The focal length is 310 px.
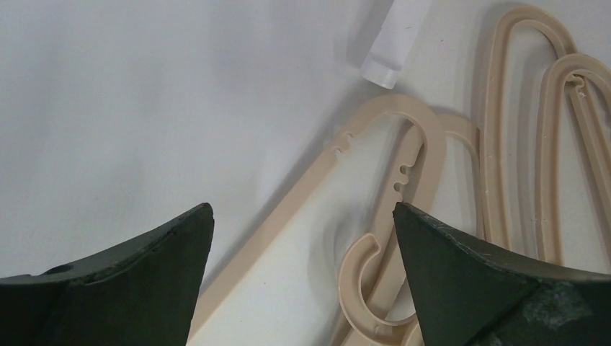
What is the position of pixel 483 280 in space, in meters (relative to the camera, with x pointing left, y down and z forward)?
(-0.043, 0.026, 0.075)

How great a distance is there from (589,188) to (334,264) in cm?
21.4

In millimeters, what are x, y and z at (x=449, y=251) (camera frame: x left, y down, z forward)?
(-43, 23, 93)

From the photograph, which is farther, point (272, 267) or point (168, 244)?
point (272, 267)

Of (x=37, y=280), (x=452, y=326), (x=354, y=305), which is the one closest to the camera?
(x=37, y=280)

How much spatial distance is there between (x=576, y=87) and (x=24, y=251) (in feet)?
1.491

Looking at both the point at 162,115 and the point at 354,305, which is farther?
the point at 162,115

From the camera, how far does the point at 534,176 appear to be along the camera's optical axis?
0.814ft

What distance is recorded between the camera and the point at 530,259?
0.080 m

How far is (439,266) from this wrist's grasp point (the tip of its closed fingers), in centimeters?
6.8

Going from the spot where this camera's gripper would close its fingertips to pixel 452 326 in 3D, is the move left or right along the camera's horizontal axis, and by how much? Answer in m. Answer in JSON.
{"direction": "right", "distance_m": 0.045}

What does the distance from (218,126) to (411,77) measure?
167mm

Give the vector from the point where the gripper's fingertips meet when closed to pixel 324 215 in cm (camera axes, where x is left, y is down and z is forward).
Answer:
(-1.5, 1.4, 8.9)

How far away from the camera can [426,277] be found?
0.111 m

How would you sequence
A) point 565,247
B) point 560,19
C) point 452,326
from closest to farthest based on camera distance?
point 452,326, point 565,247, point 560,19

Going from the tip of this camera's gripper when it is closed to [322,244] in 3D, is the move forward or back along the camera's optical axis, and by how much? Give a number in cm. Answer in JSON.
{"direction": "forward", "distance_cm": 8.5}

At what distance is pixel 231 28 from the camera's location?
267 mm

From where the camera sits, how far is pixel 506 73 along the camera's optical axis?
0.264m

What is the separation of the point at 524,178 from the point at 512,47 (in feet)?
0.385

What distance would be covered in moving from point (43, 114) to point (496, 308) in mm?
323

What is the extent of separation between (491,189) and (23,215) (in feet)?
1.178

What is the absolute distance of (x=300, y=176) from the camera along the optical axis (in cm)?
24.4

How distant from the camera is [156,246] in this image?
0.094 meters

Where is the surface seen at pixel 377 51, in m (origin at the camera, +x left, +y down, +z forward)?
(-0.056, -0.097, 0.245)

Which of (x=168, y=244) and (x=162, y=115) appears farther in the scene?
(x=162, y=115)

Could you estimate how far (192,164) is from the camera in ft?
0.799

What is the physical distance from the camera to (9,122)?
0.247 metres
